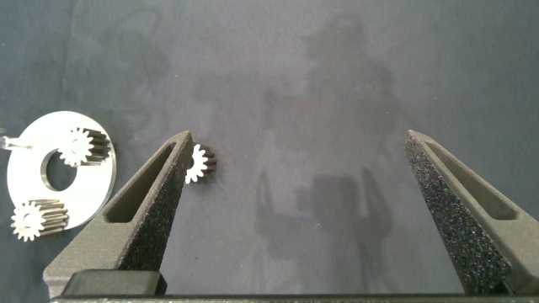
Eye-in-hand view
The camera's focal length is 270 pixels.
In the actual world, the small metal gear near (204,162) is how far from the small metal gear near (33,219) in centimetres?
~19.3 cm.
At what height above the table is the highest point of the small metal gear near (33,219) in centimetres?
~3.5 cm.
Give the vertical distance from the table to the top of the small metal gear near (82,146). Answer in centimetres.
~3.5 cm.
